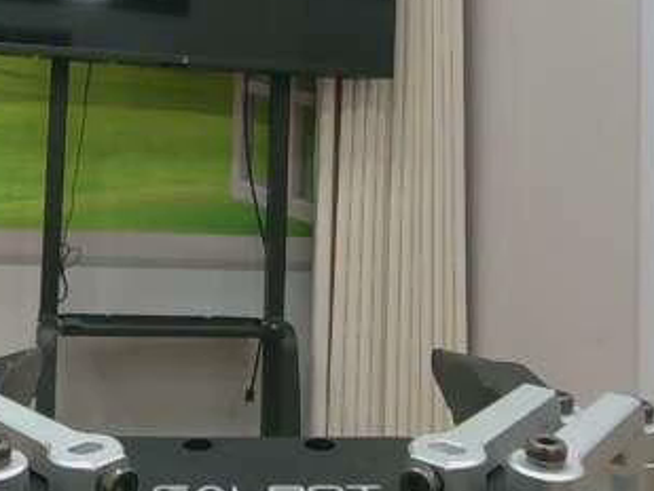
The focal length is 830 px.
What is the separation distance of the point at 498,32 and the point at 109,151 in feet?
3.14

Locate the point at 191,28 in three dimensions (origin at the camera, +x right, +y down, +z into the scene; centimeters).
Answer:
(-29.0, -46.8, 173.5)

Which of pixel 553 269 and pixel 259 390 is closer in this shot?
pixel 553 269

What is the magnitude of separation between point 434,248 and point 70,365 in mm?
904

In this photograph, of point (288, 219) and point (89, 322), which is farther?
point (288, 219)

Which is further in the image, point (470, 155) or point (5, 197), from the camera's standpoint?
point (470, 155)

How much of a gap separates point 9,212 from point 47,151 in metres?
0.22

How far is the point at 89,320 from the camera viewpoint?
1.85 m

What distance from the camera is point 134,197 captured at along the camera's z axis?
195.7cm

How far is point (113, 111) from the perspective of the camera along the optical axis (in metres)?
1.93

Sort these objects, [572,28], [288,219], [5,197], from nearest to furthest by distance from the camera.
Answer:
[572,28] → [5,197] → [288,219]

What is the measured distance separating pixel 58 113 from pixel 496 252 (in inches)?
41.16

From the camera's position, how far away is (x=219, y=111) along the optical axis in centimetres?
201.0

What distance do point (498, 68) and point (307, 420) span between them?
3.054 ft

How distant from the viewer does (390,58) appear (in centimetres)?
189.0

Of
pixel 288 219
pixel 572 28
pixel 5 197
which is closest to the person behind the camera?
pixel 572 28

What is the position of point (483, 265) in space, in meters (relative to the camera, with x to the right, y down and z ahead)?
(0.360, 0.043, 2.034)

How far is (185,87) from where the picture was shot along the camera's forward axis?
77.82 inches

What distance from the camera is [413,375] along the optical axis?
2.02 metres

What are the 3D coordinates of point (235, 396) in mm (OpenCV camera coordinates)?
(-227, 369, 2054)

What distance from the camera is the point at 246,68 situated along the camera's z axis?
1.78 m

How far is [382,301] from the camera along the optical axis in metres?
2.00

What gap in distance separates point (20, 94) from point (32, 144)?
125mm
